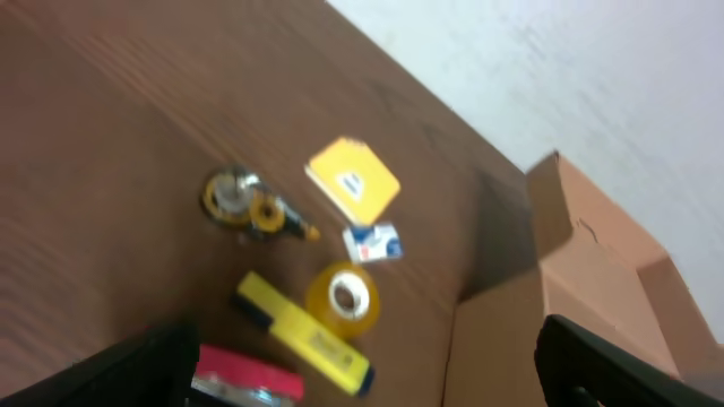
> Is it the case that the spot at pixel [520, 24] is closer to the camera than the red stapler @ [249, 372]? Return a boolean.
false
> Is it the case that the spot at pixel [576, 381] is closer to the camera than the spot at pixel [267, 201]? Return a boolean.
true
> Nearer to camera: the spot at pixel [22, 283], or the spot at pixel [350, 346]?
spot at pixel [22, 283]
